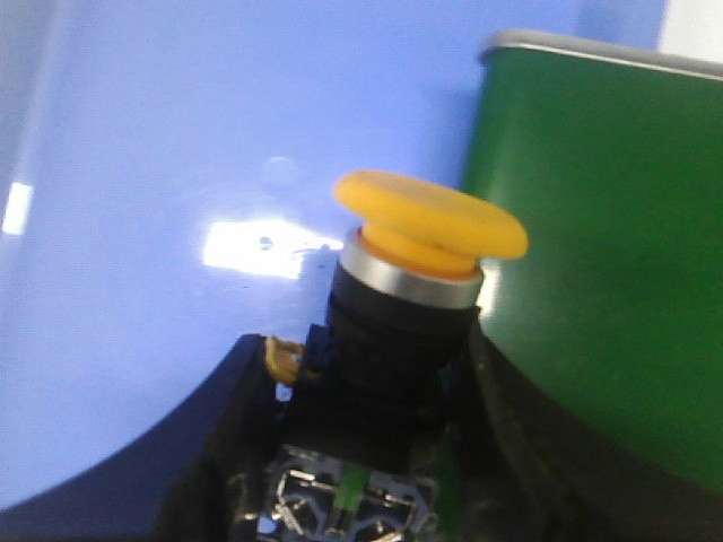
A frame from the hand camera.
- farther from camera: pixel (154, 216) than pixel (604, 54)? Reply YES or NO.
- YES
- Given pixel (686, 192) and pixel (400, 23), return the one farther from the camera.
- pixel (400, 23)
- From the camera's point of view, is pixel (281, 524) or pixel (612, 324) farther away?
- pixel (612, 324)
